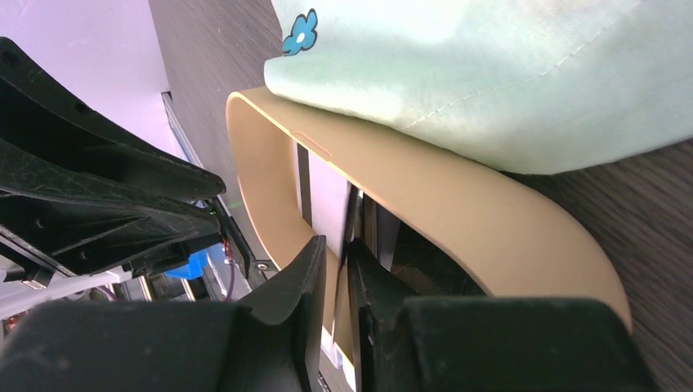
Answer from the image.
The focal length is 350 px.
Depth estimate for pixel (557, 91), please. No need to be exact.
8 centimetres

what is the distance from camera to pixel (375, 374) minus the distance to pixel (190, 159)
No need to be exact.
-61 centimetres

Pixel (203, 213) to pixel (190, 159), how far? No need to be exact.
53 centimetres

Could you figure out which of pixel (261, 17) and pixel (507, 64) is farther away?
pixel (261, 17)

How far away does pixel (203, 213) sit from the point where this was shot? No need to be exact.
19 centimetres

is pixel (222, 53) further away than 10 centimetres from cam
yes

